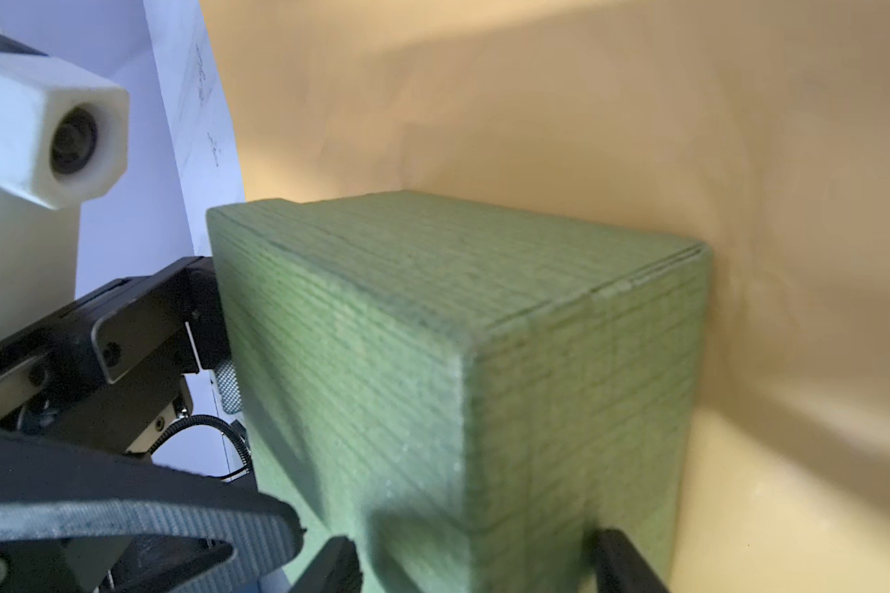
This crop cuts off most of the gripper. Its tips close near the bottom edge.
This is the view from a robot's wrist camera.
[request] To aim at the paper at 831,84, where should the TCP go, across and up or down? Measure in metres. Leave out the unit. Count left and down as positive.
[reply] [-0.066, -0.082]
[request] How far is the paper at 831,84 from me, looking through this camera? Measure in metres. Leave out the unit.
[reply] 0.085
